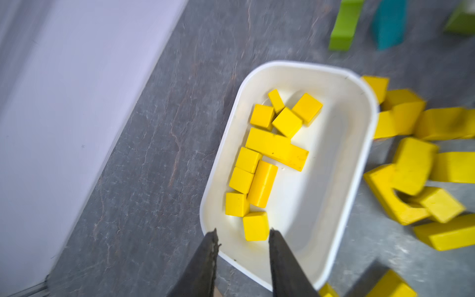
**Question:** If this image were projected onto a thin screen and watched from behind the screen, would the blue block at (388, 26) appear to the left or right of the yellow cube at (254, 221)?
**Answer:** left

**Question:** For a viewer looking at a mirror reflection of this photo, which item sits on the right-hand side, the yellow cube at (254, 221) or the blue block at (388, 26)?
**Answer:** the yellow cube

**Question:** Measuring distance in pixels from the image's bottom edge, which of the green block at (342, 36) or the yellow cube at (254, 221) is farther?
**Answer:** the green block

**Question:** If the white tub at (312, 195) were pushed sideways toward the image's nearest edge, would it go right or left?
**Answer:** right

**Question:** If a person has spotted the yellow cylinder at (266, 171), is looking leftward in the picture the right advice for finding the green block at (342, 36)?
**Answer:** no

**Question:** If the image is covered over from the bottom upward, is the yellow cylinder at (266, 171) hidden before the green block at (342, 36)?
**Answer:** yes

